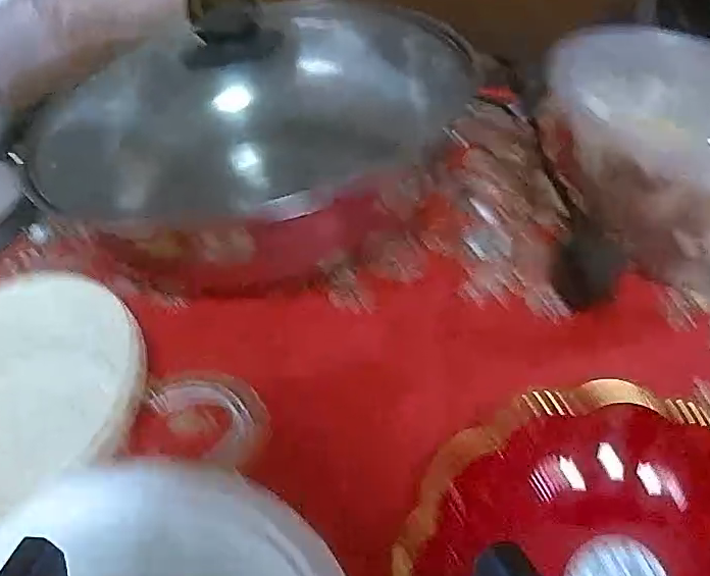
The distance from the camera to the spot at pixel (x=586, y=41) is 33.9 centimetres.
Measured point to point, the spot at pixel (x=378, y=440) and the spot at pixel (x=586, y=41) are 26.1 centimetres apart.
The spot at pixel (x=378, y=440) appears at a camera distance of 27.0 centimetres.
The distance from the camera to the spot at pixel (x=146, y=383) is 30.4 centimetres.
